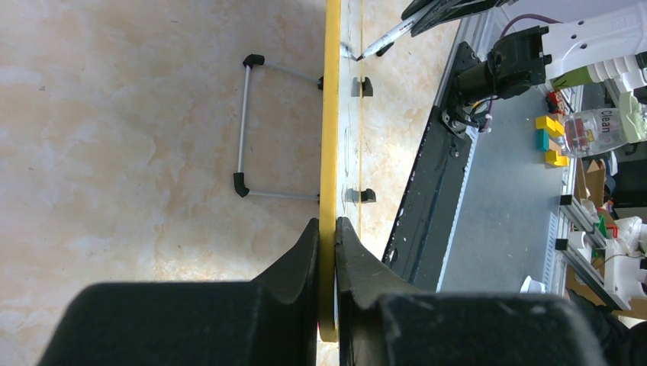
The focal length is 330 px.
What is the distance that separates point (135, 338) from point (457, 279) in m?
0.58

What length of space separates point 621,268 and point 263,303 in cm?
124.8

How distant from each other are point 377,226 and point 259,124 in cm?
20.9

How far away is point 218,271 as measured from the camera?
32.0 cm

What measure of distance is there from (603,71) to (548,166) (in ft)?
1.26

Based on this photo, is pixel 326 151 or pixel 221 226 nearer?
pixel 326 151

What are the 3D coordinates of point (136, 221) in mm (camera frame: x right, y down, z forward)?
(-167, 33, 283)

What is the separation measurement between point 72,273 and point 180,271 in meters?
0.08

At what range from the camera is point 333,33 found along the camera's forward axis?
0.13 m

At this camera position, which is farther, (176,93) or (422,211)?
(422,211)

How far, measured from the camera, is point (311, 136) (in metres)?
0.40

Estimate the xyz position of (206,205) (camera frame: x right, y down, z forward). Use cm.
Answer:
(-11.9, 2.2, 32.0)

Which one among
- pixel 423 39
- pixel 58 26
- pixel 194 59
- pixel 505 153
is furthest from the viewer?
pixel 505 153

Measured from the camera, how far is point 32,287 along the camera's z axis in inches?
9.44

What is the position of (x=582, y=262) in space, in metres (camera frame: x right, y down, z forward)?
(0.644, 0.203, 0.828)

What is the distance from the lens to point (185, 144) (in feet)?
1.03

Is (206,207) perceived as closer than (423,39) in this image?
Yes

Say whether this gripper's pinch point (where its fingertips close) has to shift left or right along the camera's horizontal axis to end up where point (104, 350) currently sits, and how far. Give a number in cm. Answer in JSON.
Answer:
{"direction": "left", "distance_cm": 2.1}

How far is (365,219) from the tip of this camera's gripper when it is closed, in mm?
298

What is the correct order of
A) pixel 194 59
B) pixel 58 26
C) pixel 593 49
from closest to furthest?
1. pixel 58 26
2. pixel 194 59
3. pixel 593 49

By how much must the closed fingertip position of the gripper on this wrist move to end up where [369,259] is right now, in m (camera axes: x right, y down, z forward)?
(0.012, 0.003, -0.054)

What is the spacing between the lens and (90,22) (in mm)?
279

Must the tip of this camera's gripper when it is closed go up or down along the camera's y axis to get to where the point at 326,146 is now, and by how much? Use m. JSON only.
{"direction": "up", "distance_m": 0.033}

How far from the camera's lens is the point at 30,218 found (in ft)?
0.80

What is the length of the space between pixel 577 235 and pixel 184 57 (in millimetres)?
966

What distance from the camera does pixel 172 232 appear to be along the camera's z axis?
299 millimetres

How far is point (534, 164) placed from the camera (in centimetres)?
77.7
